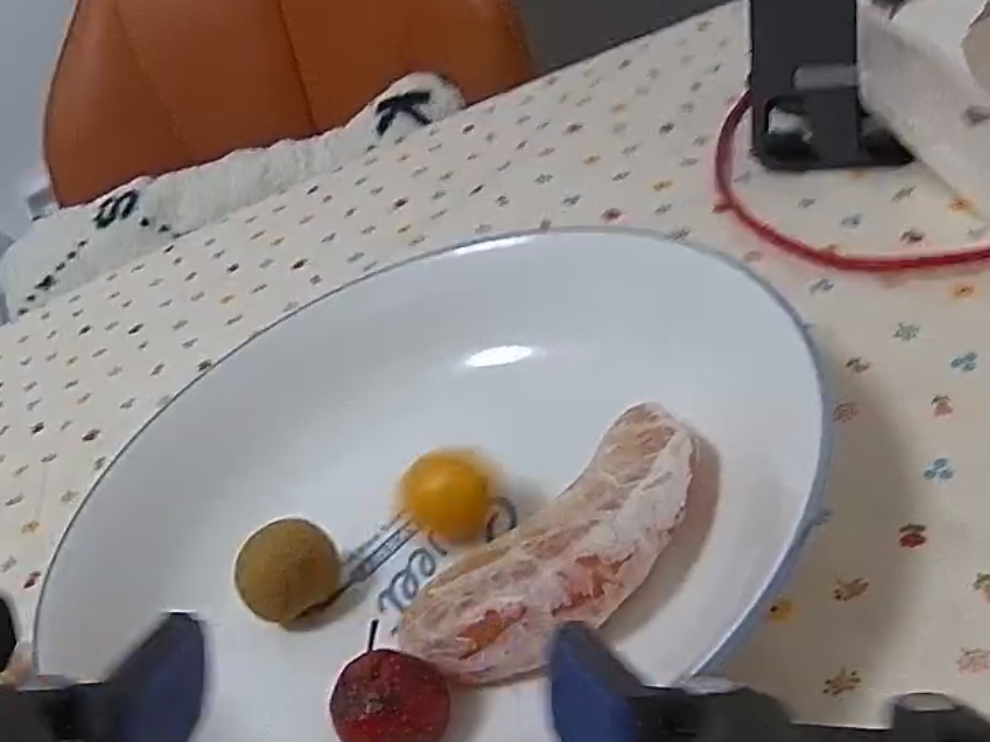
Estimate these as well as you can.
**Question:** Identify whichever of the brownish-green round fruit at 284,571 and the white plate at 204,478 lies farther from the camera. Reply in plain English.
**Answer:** My answer is the white plate.

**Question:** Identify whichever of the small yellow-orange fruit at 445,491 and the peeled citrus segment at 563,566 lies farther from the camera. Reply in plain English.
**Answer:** My answer is the small yellow-orange fruit.

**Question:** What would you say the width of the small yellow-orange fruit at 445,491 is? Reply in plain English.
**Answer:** Probably around 0.025 metres.

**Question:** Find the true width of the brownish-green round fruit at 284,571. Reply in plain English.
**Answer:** 0.029 metres

